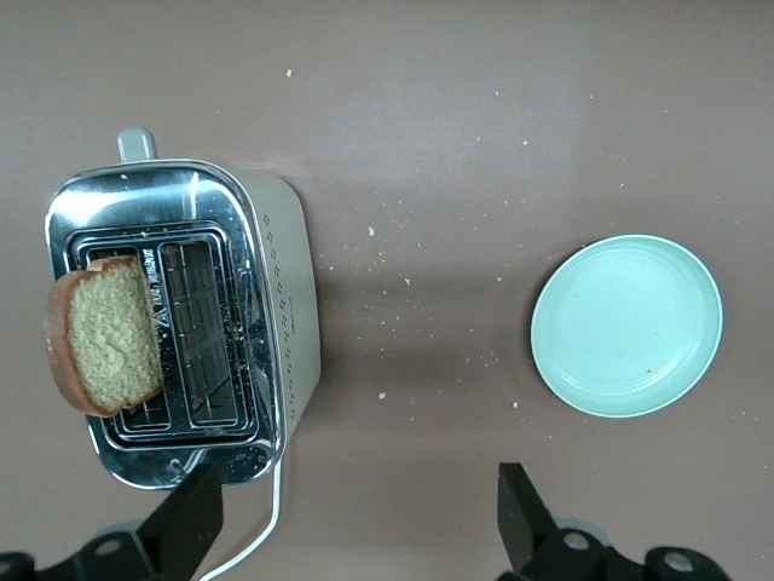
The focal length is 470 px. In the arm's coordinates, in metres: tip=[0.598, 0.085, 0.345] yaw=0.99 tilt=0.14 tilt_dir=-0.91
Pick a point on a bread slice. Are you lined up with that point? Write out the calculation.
Bread slice: at (100, 338)
Where the gripper would land: (396, 280)
Gap right in the image ~ -0.190 m
Gap up in the image ~ 0.005 m, ignoring height (the point only appears below the landing spot because of the viewpoint)
Image right, in the arm's axes = (cos(yaw), sin(yaw)) = (cos(0.99), sin(0.99)) = (0.549, 0.836)
Image up, in the arm's axes = (-sin(yaw), cos(yaw)) = (-0.836, 0.549)
Move = gap right * image right + gap up * image up = -0.190 * (0.549, 0.836) + 0.005 * (-0.836, 0.549) = (-0.108, -0.156) m
Target = tip + move = (0.598, 0.085) + (-0.108, -0.156) = (0.490, -0.071) m
Length of the move = sqrt((-0.108)**2 + (-0.156)**2) = 0.190 m
Lined up (within 0.02 m)? 0.190 >= 0.02, so no
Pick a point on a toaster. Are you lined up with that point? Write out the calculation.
Toaster: at (215, 235)
Where the gripper would land: (396, 280)
Gap right in the image ~ -0.116 m
Gap up in the image ~ 0.069 m
Image right, in the arm's axes = (cos(yaw), sin(yaw)) = (cos(0.99), sin(0.99)) = (0.549, 0.836)
Image up, in the arm's axes = (-sin(yaw), cos(yaw)) = (-0.836, 0.549)
Move = gap right * image right + gap up * image up = -0.116 * (0.549, 0.836) + 0.069 * (-0.836, 0.549) = (-0.121, -0.059) m
Target = tip + move = (0.598, 0.085) + (-0.121, -0.059) = (0.477, 0.026) m
Length of the move = sqrt((-0.121)**2 + (-0.059)**2) = 0.135 m
Lined up (within 0.02 m)? 0.135 >= 0.02, so no
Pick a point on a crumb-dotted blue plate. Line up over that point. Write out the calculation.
Crumb-dotted blue plate: at (627, 320)
Where the gripper would land: (396, 280)
Gap right in the image ~ 0.249 m
Gap up in the image ~ -0.047 m
Image right, in the arm's axes = (cos(yaw), sin(yaw)) = (cos(0.99), sin(0.99)) = (0.549, 0.836)
Image up, in the arm's axes = (-sin(yaw), cos(yaw)) = (-0.836, 0.549)
Move = gap right * image right + gap up * image up = 0.249 * (0.549, 0.836) + (-0.047) * (-0.836, 0.549) = (0.176, 0.182) m
Target = tip + move = (0.598, 0.085) + (0.176, 0.182) = (0.774, 0.267) m
Length of the move = sqrt(0.176**2 + 0.182**2) = 0.253 m
Already lined up (within 0.02 m)? 0.253 >= 0.02, so no
